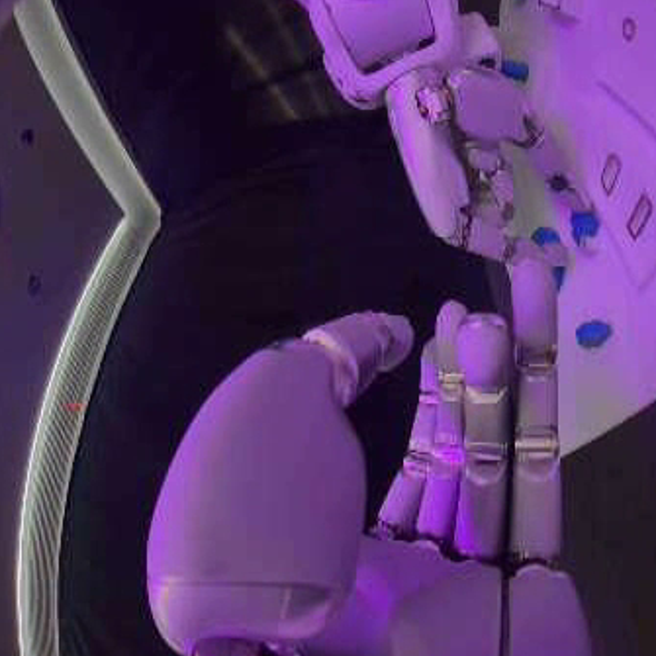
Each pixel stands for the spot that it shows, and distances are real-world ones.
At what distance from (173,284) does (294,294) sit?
0.535m

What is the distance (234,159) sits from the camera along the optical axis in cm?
111.7

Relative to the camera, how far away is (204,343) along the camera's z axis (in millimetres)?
767

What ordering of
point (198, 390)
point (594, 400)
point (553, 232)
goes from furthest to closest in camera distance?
1. point (198, 390)
2. point (553, 232)
3. point (594, 400)

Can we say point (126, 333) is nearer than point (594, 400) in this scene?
No

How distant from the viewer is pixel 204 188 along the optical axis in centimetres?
117.8

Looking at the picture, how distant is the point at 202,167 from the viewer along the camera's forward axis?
1113mm

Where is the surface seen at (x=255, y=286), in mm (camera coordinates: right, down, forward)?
(-221, -103, 807)

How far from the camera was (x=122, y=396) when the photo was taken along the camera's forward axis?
77.9 cm

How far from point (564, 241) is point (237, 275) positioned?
2.773 ft

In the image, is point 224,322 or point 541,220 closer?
point 541,220

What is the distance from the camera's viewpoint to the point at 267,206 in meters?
0.962

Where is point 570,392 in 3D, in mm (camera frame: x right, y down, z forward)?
(208, 37, 165)

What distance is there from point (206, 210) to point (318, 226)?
1.884 feet

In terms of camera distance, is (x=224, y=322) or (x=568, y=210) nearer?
(x=568, y=210)

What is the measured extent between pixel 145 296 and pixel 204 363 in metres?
0.500

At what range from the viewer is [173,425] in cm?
66.8

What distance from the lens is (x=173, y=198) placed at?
1164 mm

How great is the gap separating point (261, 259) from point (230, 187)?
1.532 feet

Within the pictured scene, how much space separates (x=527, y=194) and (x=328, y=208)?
2.293 feet

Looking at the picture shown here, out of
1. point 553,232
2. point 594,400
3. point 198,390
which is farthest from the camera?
point 198,390

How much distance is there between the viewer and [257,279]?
32.25 inches

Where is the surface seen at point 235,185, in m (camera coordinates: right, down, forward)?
(-0.405, -0.504, 1.097)
